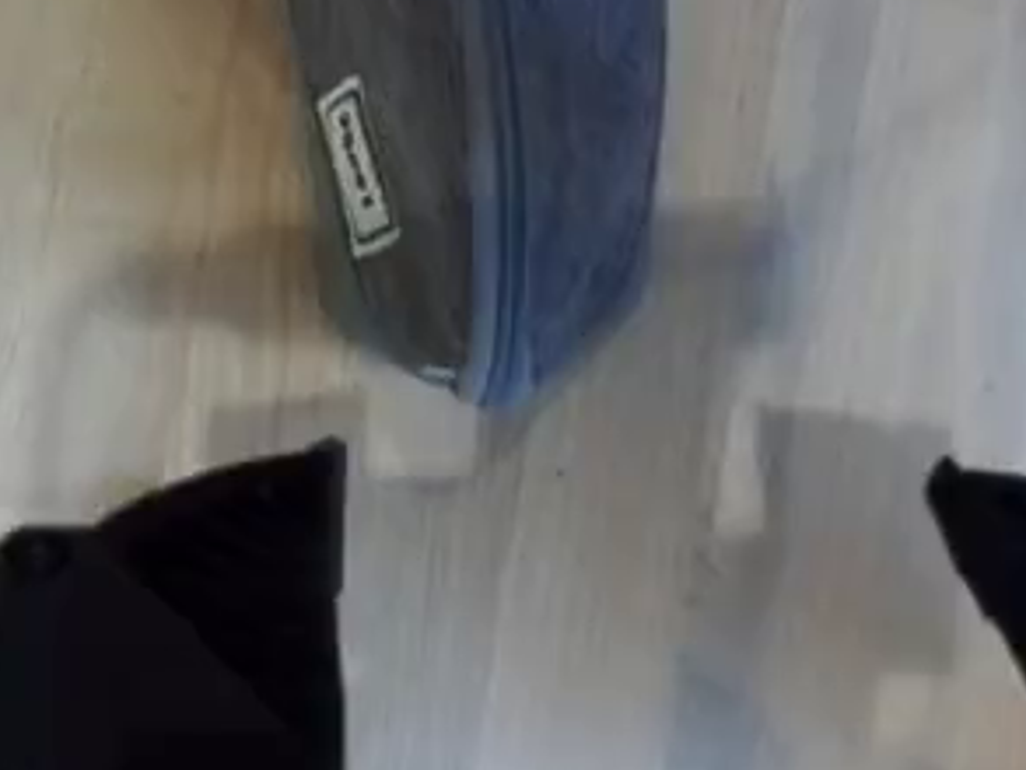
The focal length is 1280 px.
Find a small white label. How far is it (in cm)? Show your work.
Position in the image: (372, 232)
Endpoints: (336, 85), (378, 251)
Apparent size = √((378 − 336)² + (251 − 85)²) = 171 px
True size ≈ 3.8 cm
Depth = focal length × true size / apparent size = 1280 × 3.8 / 171 = 28.4 cm
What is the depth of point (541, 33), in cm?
25.0
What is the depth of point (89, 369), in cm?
33.2
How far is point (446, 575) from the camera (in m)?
0.328
